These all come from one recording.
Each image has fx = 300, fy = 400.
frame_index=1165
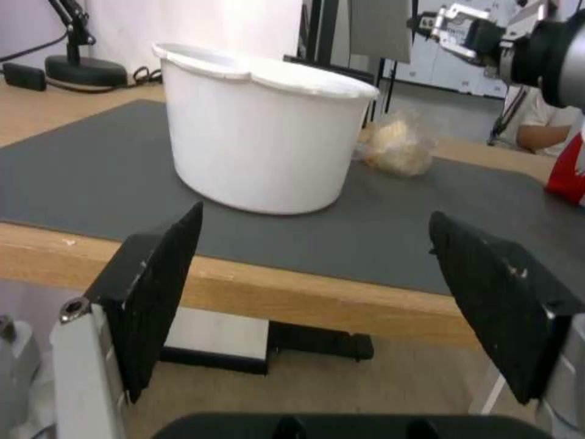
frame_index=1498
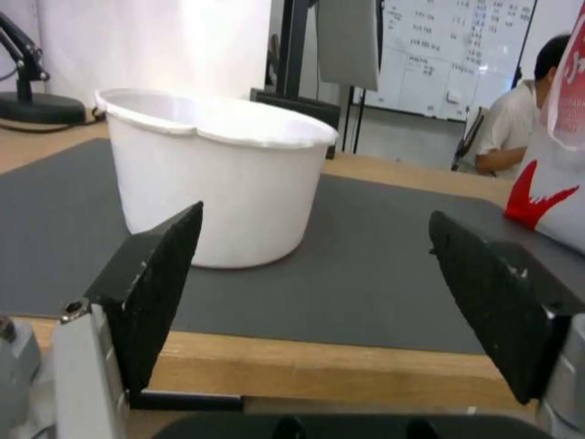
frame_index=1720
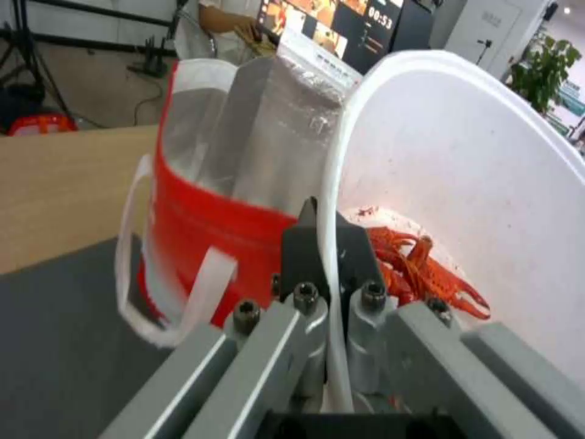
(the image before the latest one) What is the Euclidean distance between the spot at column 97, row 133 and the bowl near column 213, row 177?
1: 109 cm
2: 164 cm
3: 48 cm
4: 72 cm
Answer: 3: 48 cm
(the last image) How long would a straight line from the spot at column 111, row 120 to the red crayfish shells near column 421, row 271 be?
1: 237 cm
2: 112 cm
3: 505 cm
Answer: 1: 237 cm
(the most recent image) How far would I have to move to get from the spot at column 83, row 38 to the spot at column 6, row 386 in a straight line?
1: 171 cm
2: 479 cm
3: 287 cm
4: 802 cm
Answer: 3: 287 cm
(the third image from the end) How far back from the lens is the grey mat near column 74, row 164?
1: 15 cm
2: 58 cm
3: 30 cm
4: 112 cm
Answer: 3: 30 cm
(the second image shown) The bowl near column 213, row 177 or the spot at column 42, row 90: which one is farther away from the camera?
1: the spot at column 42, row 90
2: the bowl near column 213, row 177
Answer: 1: the spot at column 42, row 90
